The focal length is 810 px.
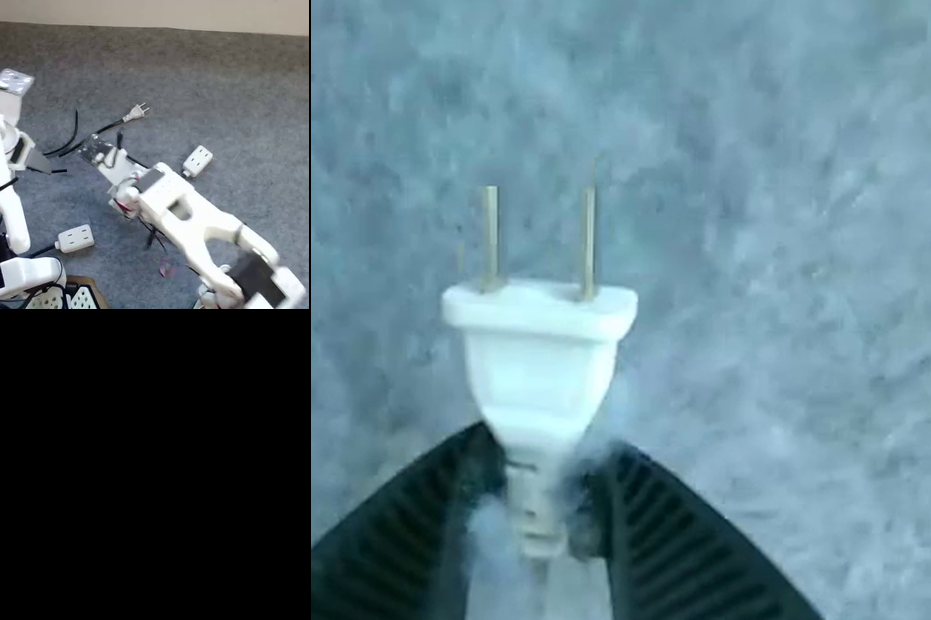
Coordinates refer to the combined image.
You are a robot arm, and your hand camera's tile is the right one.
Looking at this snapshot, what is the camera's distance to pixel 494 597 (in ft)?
0.487

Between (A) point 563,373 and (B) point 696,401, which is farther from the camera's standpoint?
(B) point 696,401

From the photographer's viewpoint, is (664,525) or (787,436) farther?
(787,436)

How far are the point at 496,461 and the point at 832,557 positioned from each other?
7.3 centimetres

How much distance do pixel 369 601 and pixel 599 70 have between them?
8.9cm

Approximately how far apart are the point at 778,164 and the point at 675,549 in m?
0.071

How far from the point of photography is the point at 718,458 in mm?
150

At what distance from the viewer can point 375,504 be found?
0.343ft

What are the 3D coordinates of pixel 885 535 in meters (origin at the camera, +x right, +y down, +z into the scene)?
(0.050, 0.043, 0.157)

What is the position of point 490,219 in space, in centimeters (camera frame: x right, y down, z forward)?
(-2.2, -1.5, 13.7)

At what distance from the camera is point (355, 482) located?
143 millimetres

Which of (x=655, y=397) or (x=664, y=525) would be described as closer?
(x=664, y=525)

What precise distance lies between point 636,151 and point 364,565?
0.260 feet

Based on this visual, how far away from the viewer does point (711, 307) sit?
0.146 meters

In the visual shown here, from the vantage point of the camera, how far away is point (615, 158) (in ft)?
0.456

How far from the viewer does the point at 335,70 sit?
131 mm

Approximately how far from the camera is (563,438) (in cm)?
12.0
